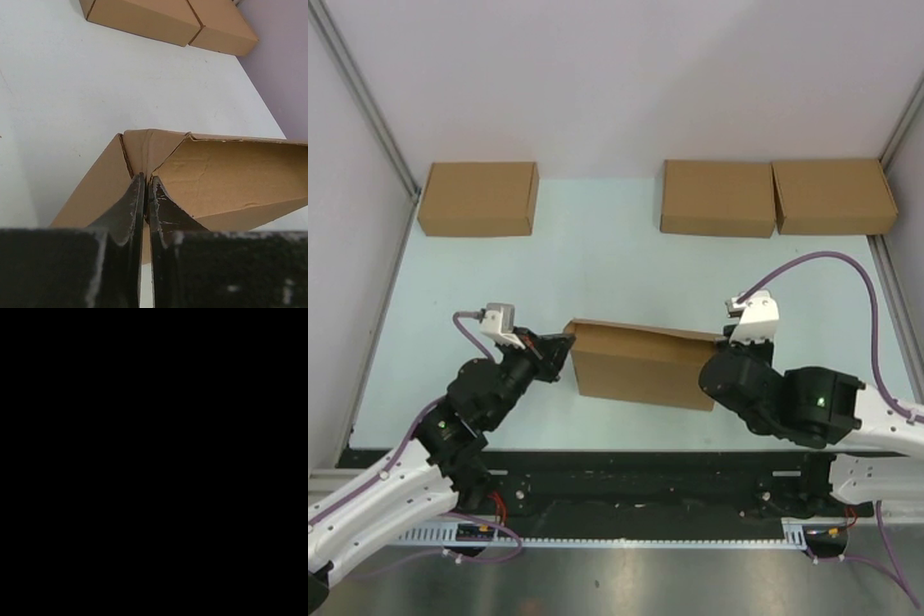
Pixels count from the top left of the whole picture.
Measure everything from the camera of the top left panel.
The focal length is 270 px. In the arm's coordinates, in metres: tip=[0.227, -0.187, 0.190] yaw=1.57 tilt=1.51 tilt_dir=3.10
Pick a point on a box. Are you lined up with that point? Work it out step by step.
Box: pixel (238, 172)
Spot straight below the gripper: (145, 182)
Gap right in the image: about 0.098 m
Gap up in the image: about 0.045 m
Image right, in the arm's axes = (cos(yaw), sin(yaw)) = (cos(1.57), sin(1.57)) = (0.001, 1.000)
Image up, in the arm's axes = (-sin(yaw), cos(yaw)) = (-1.000, 0.001)
Move = gap right * image right + gap up * image up = 0.098 * (0.001, 1.000) + 0.045 * (-1.000, 0.001) = (-0.045, 0.098) m
Target = tip + move = (0.227, -0.187) + (-0.045, 0.098) = (0.182, -0.089) m
Length of the move = sqrt((-0.045)^2 + 0.098^2) = 0.108 m
Lined up (within 0.02 m)? 0.108 >= 0.02, so no
